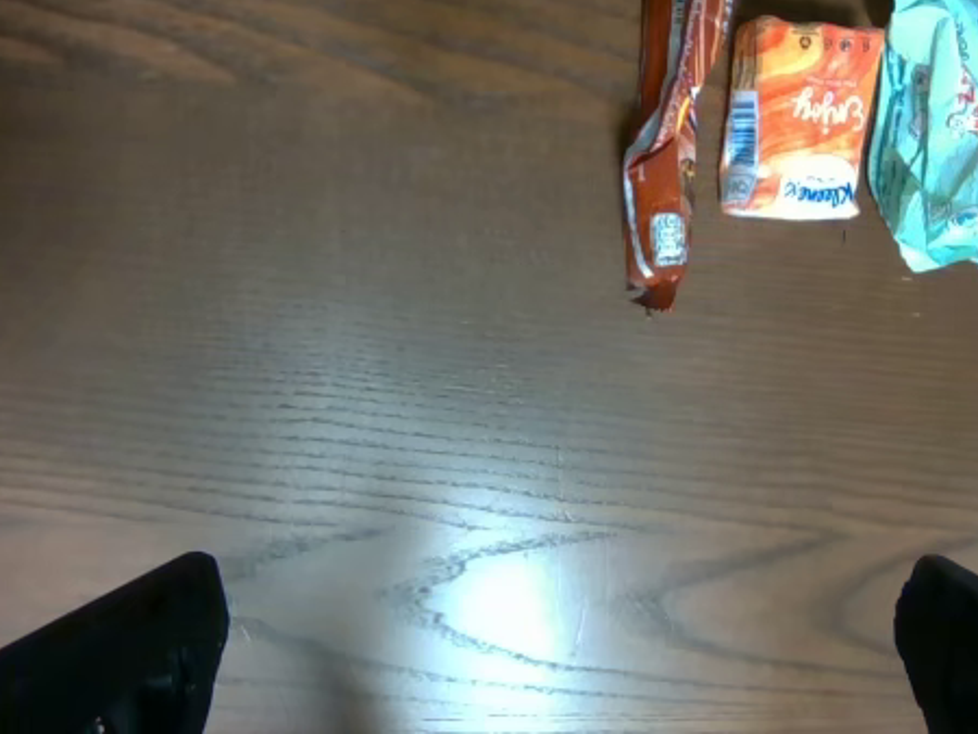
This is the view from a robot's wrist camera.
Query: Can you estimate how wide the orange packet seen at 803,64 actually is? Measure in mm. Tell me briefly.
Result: The true width of the orange packet seen at 803,64 is 54 mm.
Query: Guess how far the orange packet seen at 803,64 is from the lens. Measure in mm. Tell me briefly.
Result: Measured from the camera, the orange packet seen at 803,64 is 261 mm away.
